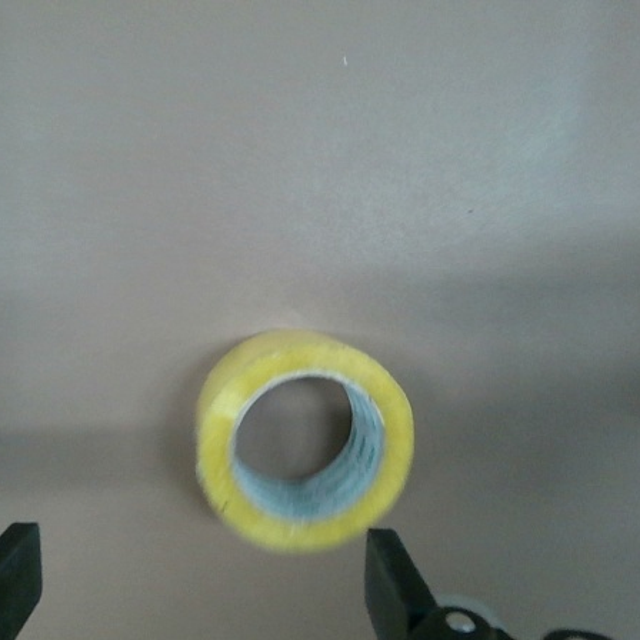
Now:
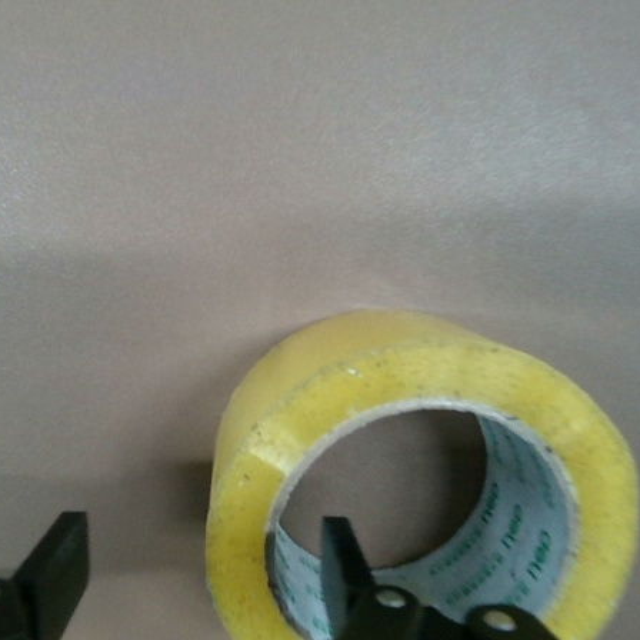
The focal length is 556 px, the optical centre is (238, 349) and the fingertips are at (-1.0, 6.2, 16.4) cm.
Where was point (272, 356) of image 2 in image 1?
[234, 350]
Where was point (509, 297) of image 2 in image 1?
[364, 324]
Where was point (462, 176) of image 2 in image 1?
[338, 258]
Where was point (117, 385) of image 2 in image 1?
[144, 367]
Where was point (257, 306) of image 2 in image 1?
[225, 323]
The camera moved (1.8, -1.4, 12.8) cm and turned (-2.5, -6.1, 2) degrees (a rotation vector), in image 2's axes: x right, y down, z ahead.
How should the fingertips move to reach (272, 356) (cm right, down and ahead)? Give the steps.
Match in image 1: (234, 350)
Lens distortion: small
With the camera's turn undone = (234, 350) rotated by (2.5, 6.1, -2) degrees = (293, 325)
Parallax in y = 325 - 356 = -31 px
Pixels from centre = 325 - 349 = -24 px
Depth = (focal length * move down - pixels from centre * move ahead) / parallax = (556 * (-1.4) - (-24) * 12.8) / (-31) = (-778.4 - (-307.2)) / (-31) = -471.2 / (-31) = 15.2 cm
Right of the camera = (x - centre x) * depth / focal length = (272 - 238) * 15.2 / 556 = 0.9 cm
Down from the camera = (y - centre y) * depth / focal length = (356 - 349) * 15.2 / 556 = 0.2 cm
From the fingertips = (right, down, depth) - fingertips = (0.9, 0.2, 15.2) - (-1.0, 6.2, 16.4) = (1.9, -6.0, -1.2) cm
Is that point where the fingertips would close? no
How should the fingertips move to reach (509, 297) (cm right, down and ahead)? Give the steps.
Match in image 1: (364, 324)
Lens distortion: small
With the camera's turn undone = (364, 324) rotated by (2.5, 6.1, -2) degrees = (427, 293)
Parallax in x = 427 - 509 = -82 px
Pixels from centre = 427 - 238 = 189 px
Depth = (focal length * move right - pixels from centre * move ahead) / parallax = (556 * 1.8 - 189 * 12.8) / (-82) = (1000.8 - 2419.2) / (-82) = -1418.4 / (-82) = 17.3 cm
Right of the camera = (x - centre x) * depth / focal length = (509 - 238) * 17.3 / 556 = 8.4 cm
Down from the camera = (y - centre y) * depth / focal length = (297 - 349) * 17.3 / 556 = -1.6 cm
From the fingertips = (right, down, depth) - fingertips = (8.4, -1.6, 17.3) - (-1.0, 6.2, 16.4) = (9.4, -7.8, 0.9) cm
Is that point where the fingertips would close? no
